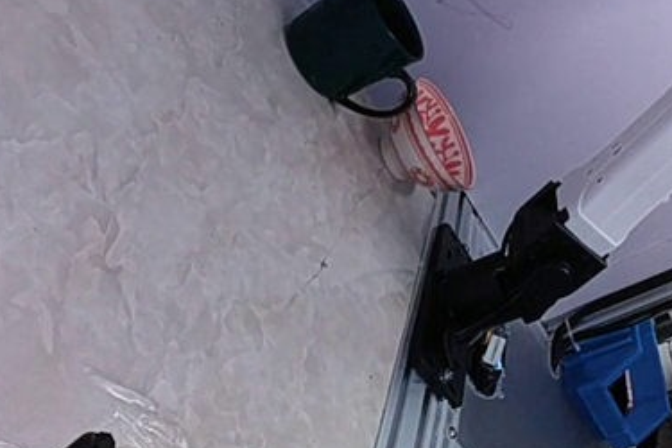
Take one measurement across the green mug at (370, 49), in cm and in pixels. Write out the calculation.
Actual span ≈ 10.6 cm
Opposite edges: (314, 87), (412, 21)
Apparent span = √((412 - 314)² + (87 - 21)²) = 118 px
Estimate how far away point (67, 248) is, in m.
0.25
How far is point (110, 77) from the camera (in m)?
0.32
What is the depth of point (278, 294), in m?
0.37
